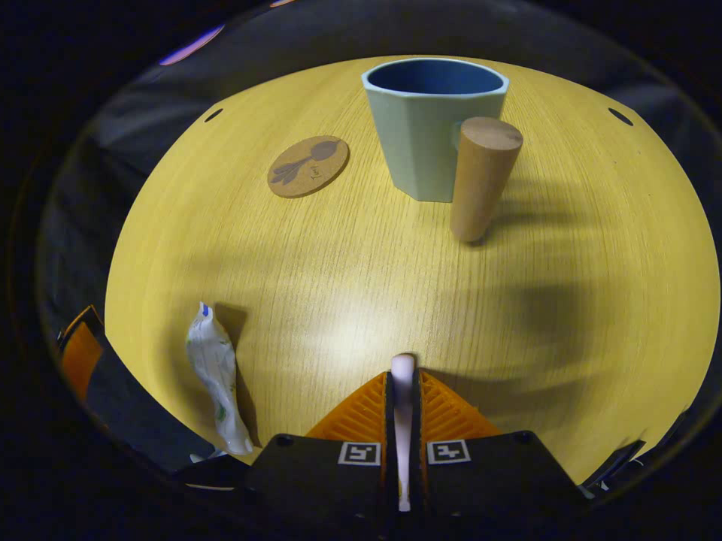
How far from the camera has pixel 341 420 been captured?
8.3 cm

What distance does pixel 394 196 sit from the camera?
17.2 centimetres

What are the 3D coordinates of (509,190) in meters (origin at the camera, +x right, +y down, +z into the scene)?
(0.108, -0.070, 0.147)

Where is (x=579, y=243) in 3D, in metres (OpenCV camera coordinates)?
(0.155, -0.024, 0.120)

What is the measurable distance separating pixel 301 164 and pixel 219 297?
0.514ft

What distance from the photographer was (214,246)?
0.703 feet

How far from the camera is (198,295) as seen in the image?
207mm

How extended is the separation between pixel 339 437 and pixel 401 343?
83mm

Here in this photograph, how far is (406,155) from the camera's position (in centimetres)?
11.9

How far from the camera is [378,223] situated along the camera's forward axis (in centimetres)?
16.9

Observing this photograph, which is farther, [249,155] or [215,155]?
[215,155]

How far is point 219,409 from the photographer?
0.150m

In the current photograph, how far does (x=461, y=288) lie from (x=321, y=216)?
12.0cm

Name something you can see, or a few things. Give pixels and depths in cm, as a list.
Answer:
- toothbrush (401, 397): 11.7 cm

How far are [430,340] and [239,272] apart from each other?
168 millimetres

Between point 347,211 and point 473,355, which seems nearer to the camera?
point 473,355

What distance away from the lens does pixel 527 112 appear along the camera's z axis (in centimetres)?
16.1

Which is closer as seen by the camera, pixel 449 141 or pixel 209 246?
pixel 449 141
